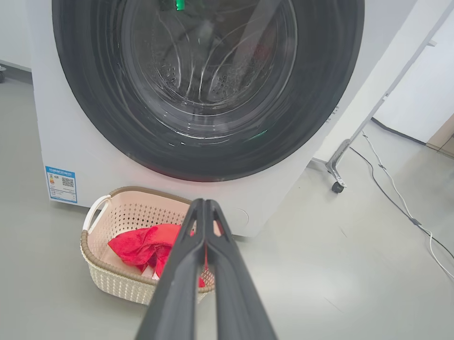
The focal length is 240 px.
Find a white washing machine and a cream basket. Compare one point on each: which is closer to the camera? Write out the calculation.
White washing machine: at (189, 88), depth ≈ 45.0 cm
Cream basket: at (135, 208), depth ≈ 54.9 cm
Depths: 45.0 < 54.9
Closer: white washing machine
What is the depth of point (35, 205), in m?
0.558
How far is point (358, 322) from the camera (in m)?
0.590
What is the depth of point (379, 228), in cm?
100.1
